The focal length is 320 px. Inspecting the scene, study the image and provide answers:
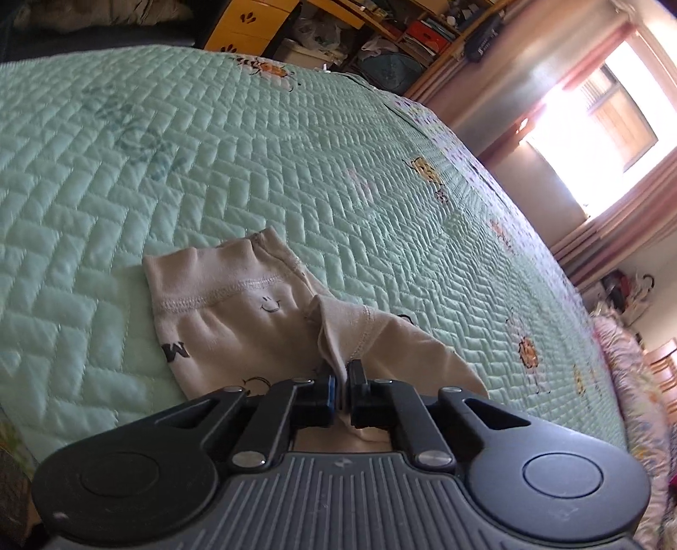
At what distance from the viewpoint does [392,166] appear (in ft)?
1.445

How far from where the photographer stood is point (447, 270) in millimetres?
365

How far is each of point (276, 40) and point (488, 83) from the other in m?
1.486

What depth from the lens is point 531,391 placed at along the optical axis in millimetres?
341

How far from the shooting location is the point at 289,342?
0.511 ft

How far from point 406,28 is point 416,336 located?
2.271 metres

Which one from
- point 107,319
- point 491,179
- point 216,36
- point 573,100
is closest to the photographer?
point 107,319

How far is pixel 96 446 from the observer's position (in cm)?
5.2

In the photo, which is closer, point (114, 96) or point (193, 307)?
point (193, 307)

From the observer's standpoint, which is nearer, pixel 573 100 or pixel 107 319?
pixel 107 319

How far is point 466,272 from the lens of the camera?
40.5 cm

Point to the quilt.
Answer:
(211, 148)

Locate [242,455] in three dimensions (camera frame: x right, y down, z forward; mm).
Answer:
(-22, 36, 61)

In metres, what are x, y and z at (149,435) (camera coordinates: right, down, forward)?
(-0.047, 0.035, 0.062)

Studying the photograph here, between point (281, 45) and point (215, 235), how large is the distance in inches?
71.54

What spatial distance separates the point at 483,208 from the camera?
0.760 meters

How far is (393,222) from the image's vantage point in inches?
13.34

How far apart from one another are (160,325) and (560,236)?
275.4 centimetres

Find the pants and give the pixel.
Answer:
(237, 313)
